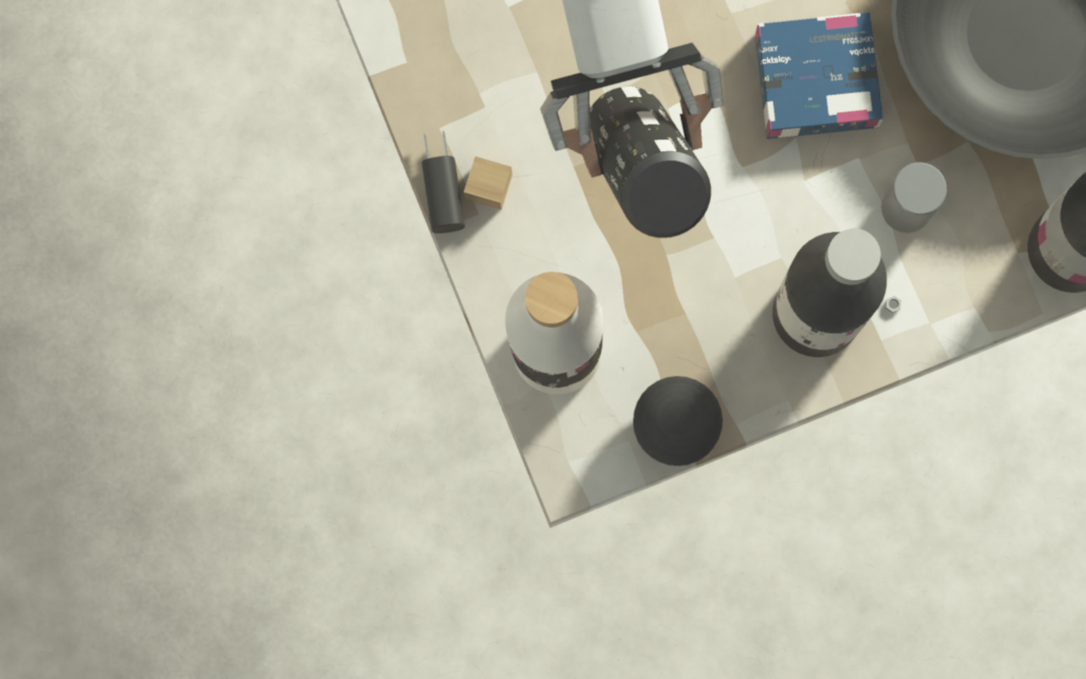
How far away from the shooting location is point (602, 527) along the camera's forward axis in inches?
96.19

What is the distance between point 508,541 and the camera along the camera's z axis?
2443mm

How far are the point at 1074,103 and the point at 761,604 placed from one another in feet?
3.055

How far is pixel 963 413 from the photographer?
8.041 feet

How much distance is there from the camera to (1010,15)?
64.03 inches

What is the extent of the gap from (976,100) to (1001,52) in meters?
0.039

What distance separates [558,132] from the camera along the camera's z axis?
4.656ft

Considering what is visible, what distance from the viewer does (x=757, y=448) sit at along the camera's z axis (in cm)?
245.1

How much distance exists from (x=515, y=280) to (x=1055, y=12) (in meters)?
0.407

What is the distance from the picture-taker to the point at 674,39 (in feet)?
5.358

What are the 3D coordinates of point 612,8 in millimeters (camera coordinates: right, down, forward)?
(40, -190, 1387)

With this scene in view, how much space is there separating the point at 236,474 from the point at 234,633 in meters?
0.161

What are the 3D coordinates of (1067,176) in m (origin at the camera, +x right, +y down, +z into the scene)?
(0.352, -0.110, 1.615)

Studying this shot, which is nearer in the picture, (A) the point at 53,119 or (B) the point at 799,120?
(B) the point at 799,120

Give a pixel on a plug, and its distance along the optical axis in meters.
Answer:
(442, 192), 1.596 meters

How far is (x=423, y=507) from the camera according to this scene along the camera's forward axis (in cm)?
245.0

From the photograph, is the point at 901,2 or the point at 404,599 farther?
the point at 404,599

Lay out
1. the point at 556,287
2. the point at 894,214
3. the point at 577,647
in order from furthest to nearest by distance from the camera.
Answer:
the point at 577,647 > the point at 894,214 > the point at 556,287
